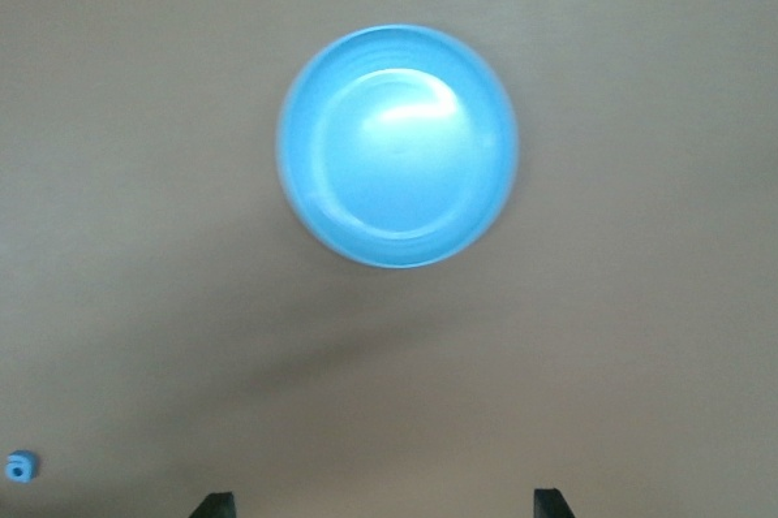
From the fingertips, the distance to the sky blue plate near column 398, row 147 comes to 34.6 cm.
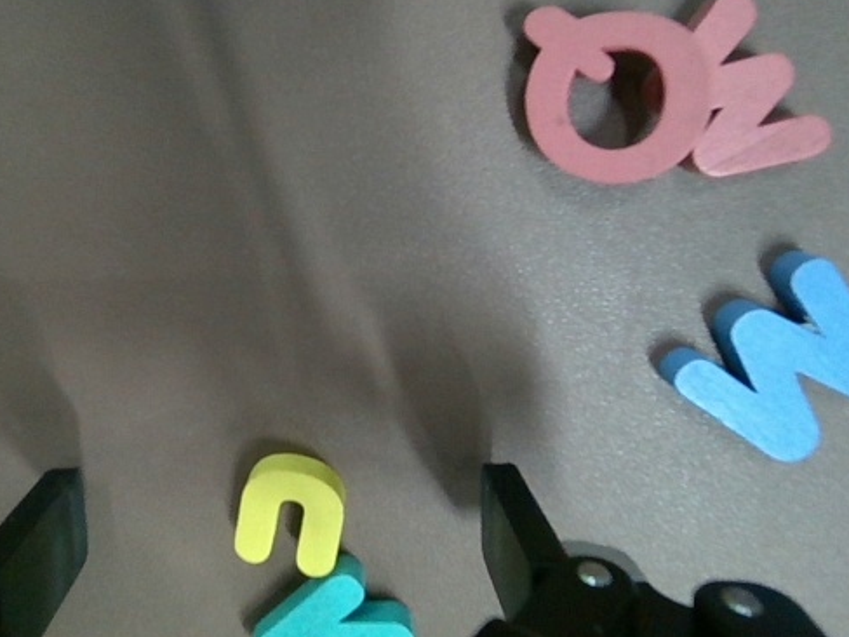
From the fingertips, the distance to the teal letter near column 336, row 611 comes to 3.2 cm.
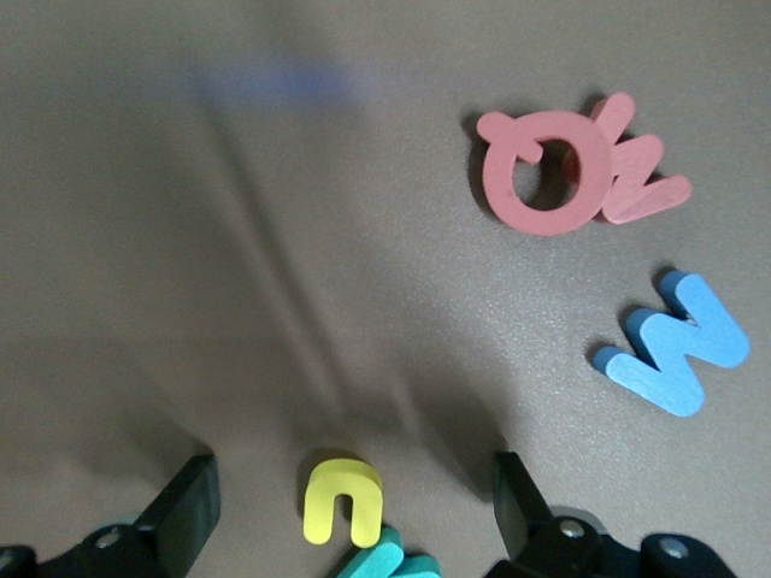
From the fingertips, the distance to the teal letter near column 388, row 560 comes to 3.4 cm.
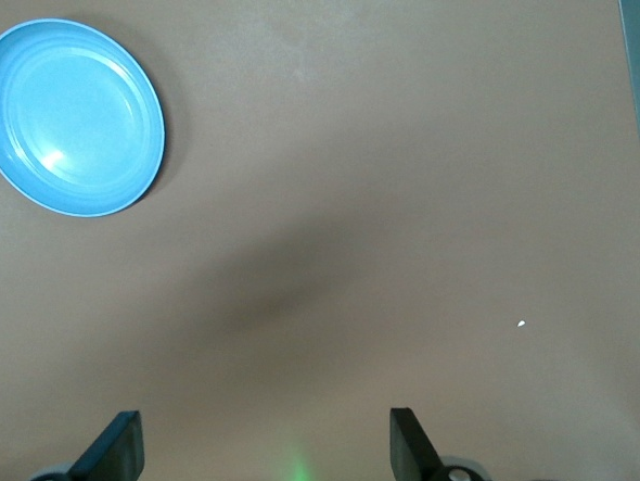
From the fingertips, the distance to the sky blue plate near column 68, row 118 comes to 43.0 cm.
